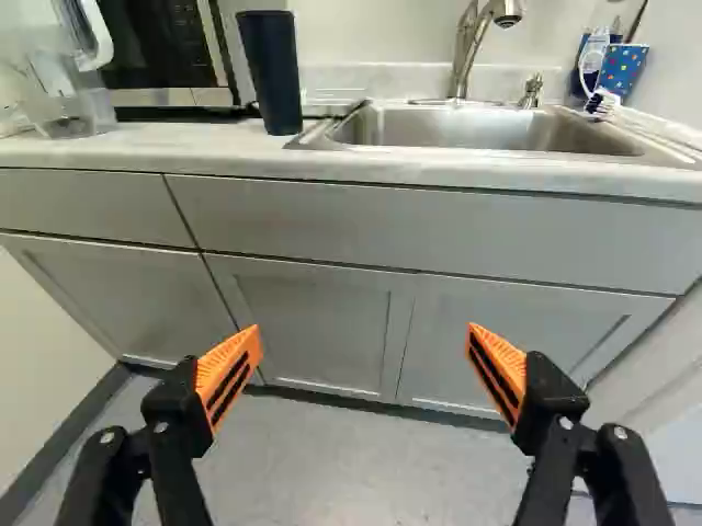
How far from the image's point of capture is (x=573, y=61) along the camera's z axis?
68.9cm

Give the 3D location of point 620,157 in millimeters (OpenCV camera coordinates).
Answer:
(371, -174, 363)

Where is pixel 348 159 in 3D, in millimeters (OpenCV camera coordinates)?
(-21, -174, 382)

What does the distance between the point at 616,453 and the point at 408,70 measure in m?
0.950

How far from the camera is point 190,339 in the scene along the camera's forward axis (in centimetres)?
68.7

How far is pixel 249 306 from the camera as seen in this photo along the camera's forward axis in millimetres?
567

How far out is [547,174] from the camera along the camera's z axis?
34.4 centimetres

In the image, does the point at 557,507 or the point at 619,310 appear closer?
the point at 557,507

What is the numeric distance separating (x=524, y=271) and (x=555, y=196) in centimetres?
12.3

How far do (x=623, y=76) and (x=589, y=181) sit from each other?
51.8cm

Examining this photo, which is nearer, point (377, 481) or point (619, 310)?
point (619, 310)

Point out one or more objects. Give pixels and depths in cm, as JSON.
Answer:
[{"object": "light countertop", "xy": [188, 145], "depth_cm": 44.0}, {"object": "curved faucet", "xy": [466, 55], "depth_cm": 62.6}, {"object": "dark cup", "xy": [270, 70], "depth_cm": 41.7}, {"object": "metal sink", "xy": [472, 129], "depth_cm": 71.2}, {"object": "gray cabinets", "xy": [314, 329], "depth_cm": 58.0}]

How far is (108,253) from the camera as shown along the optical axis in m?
0.535

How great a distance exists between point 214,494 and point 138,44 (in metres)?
1.075

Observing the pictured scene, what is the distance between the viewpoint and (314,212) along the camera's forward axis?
424 millimetres

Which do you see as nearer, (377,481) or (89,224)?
(89,224)

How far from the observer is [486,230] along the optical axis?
396mm

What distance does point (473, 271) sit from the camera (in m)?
0.439
